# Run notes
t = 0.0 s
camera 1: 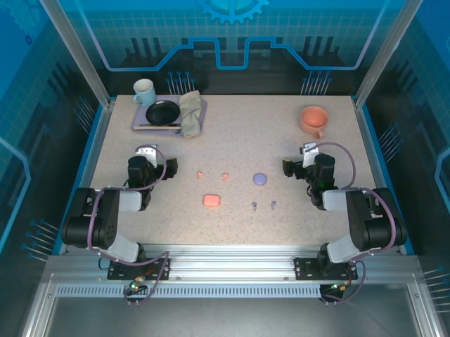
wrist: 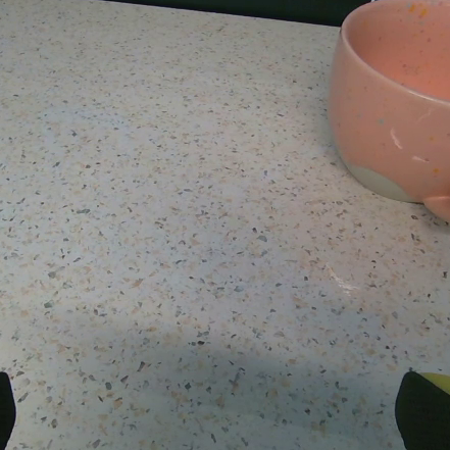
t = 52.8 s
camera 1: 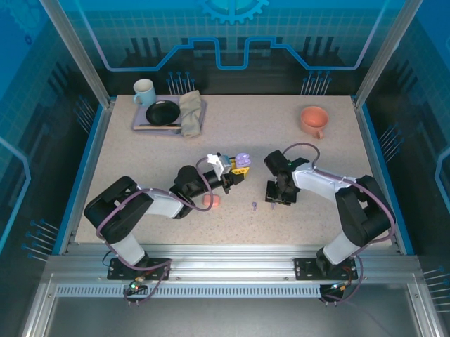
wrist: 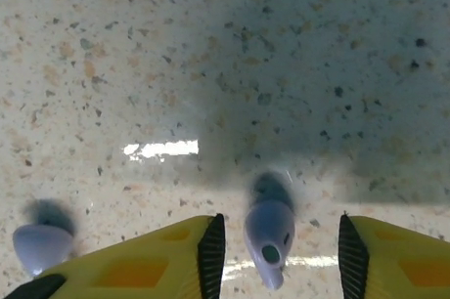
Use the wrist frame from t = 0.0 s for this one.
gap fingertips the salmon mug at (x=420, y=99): 15.2 cm.
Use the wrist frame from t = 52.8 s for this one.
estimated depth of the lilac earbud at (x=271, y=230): 9.7 cm.
